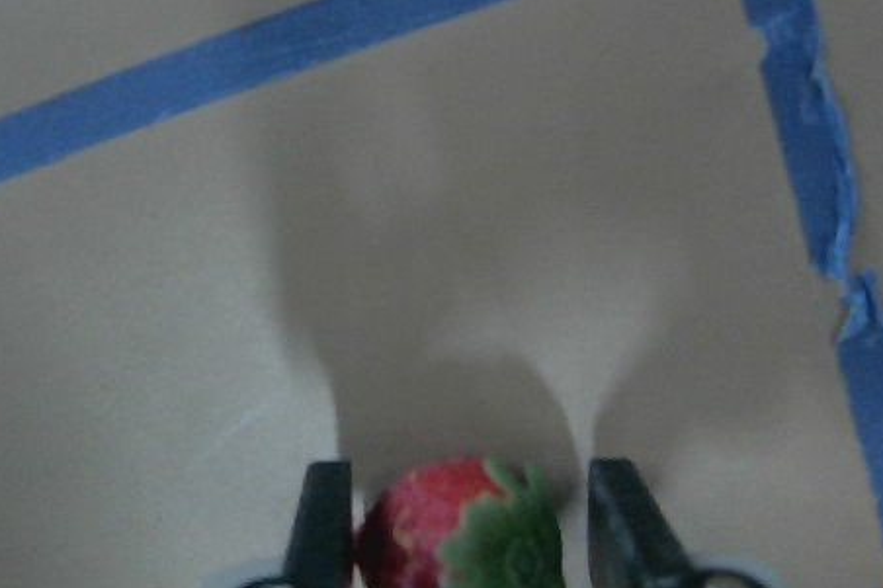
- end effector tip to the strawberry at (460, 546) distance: 1.1 inches.
